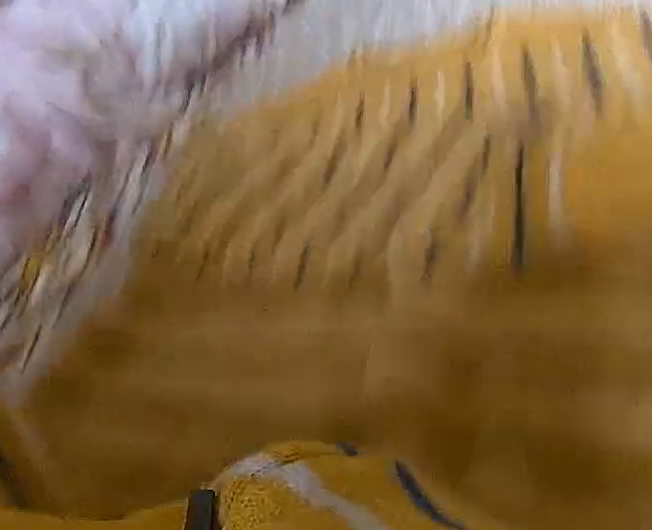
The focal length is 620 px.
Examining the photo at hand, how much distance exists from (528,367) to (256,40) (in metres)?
0.731

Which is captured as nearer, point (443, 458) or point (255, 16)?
point (443, 458)

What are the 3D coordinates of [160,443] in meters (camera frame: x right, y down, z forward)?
(-0.085, 0.092, 0.302)

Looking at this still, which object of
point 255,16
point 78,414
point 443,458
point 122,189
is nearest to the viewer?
point 443,458

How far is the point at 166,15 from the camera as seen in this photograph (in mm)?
710

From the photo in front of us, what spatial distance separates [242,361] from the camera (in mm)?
317

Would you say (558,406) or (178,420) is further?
(178,420)

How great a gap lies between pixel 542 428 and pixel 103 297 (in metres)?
0.360

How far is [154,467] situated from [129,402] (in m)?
0.063

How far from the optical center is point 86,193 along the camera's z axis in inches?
28.03

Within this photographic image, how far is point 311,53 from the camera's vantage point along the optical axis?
2.119 ft

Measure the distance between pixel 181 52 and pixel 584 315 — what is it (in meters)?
0.657

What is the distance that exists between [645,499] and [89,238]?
1.816 ft

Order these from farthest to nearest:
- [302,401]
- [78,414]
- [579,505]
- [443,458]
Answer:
[78,414], [302,401], [443,458], [579,505]

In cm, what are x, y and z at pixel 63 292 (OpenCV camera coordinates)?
(-23.8, 2.1, 52.6)

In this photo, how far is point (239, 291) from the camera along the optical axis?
0.362 metres

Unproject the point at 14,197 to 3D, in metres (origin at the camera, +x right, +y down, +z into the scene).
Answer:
(-0.352, -0.086, 0.641)

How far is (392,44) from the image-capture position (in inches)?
21.39

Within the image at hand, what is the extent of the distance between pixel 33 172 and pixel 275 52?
32.0 cm

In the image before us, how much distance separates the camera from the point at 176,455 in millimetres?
289

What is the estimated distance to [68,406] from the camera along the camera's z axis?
0.367 meters

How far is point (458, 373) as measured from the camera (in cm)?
24.1

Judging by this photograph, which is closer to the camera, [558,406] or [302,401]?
[558,406]
